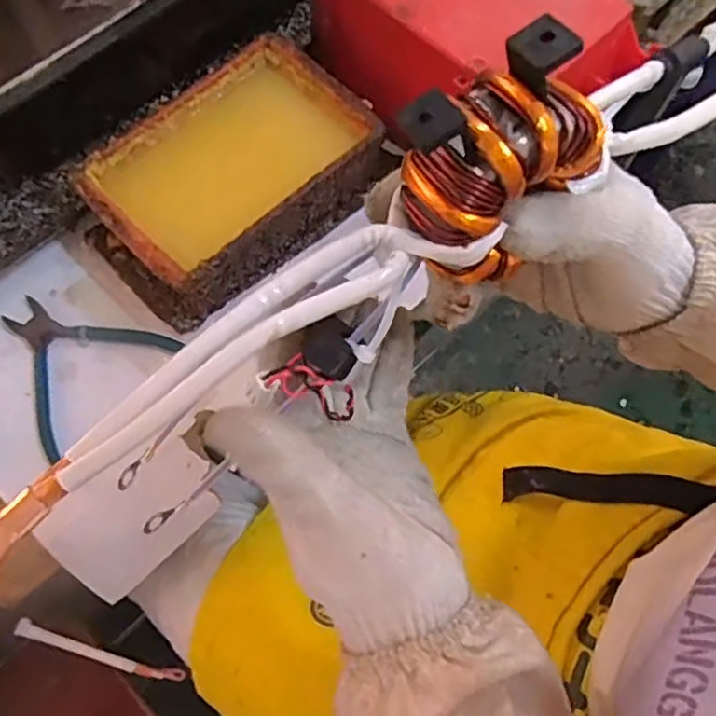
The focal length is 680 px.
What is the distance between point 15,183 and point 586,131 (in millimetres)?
474

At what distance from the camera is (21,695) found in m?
0.53

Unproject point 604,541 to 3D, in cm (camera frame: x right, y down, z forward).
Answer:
(15.4, 11.4, 42.4)

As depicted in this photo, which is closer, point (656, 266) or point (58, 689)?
point (656, 266)

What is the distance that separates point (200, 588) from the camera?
0.51 meters

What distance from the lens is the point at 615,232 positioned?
26.7 centimetres

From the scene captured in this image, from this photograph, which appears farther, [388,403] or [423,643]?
[388,403]

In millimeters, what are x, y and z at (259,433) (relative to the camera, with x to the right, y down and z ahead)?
(-35, 27, 239)

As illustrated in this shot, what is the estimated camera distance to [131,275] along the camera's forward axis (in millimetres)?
529

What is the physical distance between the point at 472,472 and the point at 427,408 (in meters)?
0.11

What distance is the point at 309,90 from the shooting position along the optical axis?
1.738 ft

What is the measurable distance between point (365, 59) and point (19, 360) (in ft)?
1.14

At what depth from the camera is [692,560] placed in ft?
1.05

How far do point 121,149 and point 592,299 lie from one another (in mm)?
360

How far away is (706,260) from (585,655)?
0.710ft

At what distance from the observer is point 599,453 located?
0.48m

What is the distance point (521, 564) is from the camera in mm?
458

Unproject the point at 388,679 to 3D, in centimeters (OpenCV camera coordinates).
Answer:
(1.1, 12.0, 25.3)

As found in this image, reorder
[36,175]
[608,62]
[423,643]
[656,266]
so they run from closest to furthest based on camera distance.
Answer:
[423,643]
[656,266]
[608,62]
[36,175]

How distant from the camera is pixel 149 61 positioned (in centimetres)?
54.5

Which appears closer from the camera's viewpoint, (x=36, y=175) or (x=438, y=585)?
(x=438, y=585)

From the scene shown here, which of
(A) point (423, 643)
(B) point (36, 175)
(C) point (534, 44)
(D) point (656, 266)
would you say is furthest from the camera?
(B) point (36, 175)

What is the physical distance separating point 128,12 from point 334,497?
0.44m
